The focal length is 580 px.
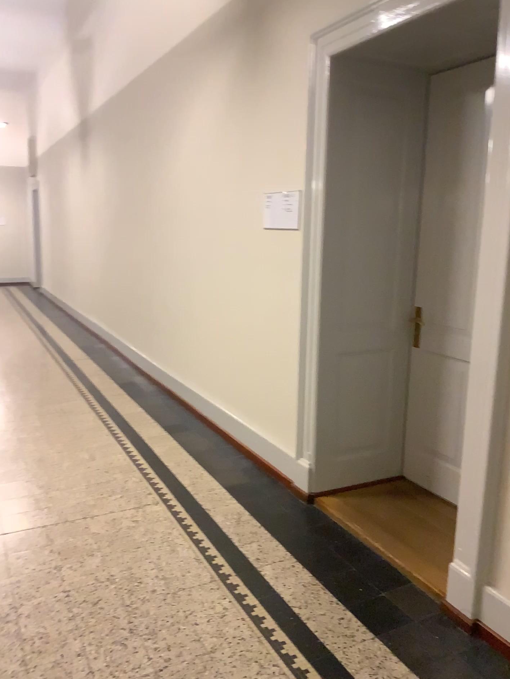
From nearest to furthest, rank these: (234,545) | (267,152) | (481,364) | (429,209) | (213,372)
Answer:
(481,364), (234,545), (429,209), (267,152), (213,372)

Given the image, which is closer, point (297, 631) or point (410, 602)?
point (297, 631)

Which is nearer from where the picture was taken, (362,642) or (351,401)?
(362,642)

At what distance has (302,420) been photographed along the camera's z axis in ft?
10.5

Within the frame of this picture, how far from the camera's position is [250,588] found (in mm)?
2469

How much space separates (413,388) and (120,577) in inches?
73.7

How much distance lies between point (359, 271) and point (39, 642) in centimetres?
227

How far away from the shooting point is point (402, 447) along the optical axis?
346cm

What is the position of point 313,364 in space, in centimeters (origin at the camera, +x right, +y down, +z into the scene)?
(32, 13, 312)

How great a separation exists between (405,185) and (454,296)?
709mm

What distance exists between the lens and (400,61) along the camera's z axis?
290 centimetres

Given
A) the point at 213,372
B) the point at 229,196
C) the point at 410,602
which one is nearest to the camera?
the point at 410,602

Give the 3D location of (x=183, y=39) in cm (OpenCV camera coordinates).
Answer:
(-59, -249, 474)

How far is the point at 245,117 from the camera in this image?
370cm

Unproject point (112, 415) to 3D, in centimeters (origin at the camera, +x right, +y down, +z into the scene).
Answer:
(-115, 61, 466)

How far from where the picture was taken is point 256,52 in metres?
3.68

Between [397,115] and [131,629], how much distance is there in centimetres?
277

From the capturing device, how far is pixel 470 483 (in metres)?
2.18

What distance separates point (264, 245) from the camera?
3.54 meters

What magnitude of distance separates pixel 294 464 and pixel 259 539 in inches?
22.3

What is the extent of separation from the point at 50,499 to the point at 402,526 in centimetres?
192

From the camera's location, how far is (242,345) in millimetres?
3860

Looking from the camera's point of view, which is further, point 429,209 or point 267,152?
point 267,152
